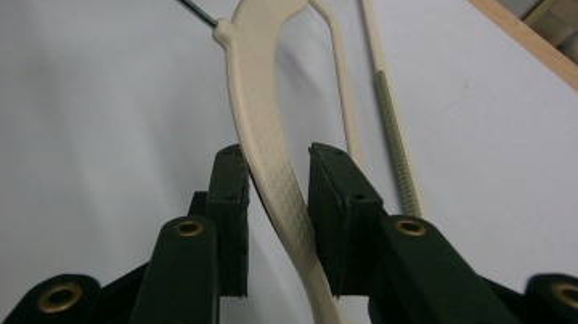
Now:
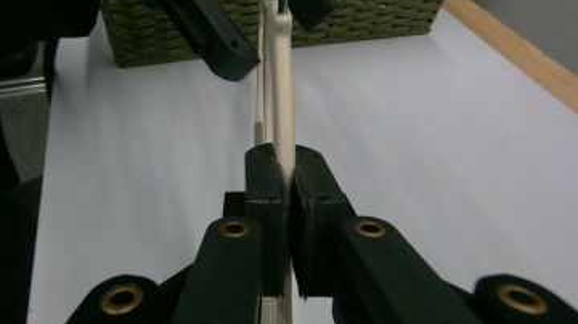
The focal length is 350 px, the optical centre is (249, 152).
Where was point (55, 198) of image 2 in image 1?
out of view
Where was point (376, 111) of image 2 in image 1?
[298, 50]
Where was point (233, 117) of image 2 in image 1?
[46, 66]
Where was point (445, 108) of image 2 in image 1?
[389, 44]
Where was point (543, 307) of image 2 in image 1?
on the gripper
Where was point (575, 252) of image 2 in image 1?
out of view
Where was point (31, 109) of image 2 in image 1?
out of view
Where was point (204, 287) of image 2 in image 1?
on the gripper
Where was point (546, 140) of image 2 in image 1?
[509, 85]
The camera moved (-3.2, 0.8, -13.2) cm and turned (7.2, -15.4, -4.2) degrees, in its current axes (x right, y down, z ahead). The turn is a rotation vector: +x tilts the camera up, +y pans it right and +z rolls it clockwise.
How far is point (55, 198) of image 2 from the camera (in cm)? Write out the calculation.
Same point in image 1: out of view, so can't triangulate
Depth ≈ 26.0 cm
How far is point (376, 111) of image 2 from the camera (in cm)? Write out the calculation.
Same point in image 1: (298, 50)
Lens distortion: small
With the camera's turn undone = (298, 50) rotated by (-7.2, 15.4, 4.2) degrees = (404, 98)
Disparity in x = 404 − 376 = 28 px
Pixels from centre = 404 − 249 = 155 px
Depth = (focal length × move right − pixels from centre × move ahead) ÷ disparity = (350 × (-3.2) − 155 × (-13.2)) ÷ 28 = (-1120 − (-2046)) ÷ 28 = 926 ÷ 28 = 33.1 cm
